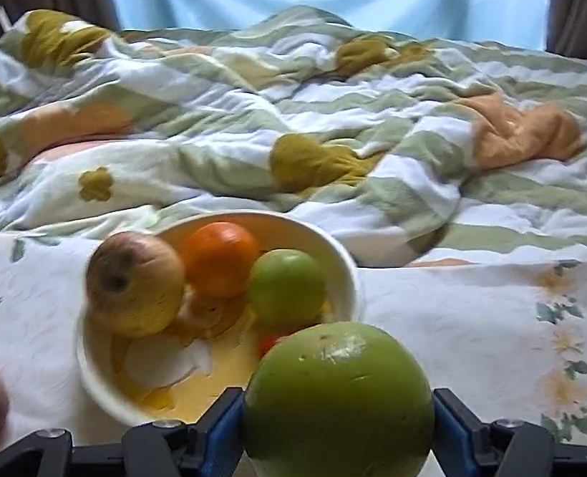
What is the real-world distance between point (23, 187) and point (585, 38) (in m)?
1.308

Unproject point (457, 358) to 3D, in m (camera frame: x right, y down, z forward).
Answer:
(0.106, 0.077, 0.329)

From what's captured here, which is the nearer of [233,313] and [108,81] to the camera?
[233,313]

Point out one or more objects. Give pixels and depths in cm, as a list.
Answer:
- bowl (98,383): 31.0 cm
- large green fruit (338,416): 10.9 cm
- rumpled flowered quilt (327,117): 95.6 cm
- floral cloth (507,319): 34.7 cm

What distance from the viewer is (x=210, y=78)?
997 mm

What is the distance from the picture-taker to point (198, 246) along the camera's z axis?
37.0 cm

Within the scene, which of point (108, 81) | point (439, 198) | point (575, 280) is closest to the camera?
point (575, 280)

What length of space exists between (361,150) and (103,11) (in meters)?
1.066

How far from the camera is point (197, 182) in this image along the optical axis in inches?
32.50

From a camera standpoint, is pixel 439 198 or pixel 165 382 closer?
pixel 165 382

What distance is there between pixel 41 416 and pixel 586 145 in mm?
868

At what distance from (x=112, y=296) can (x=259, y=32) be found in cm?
106.0

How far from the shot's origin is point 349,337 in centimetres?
12.1

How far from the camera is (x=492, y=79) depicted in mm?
993

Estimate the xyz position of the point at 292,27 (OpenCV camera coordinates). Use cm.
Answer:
(-0.8, -50.3, 120.6)

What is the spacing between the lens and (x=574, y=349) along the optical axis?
1.044 feet

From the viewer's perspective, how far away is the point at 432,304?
36.8cm

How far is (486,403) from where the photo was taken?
0.987ft
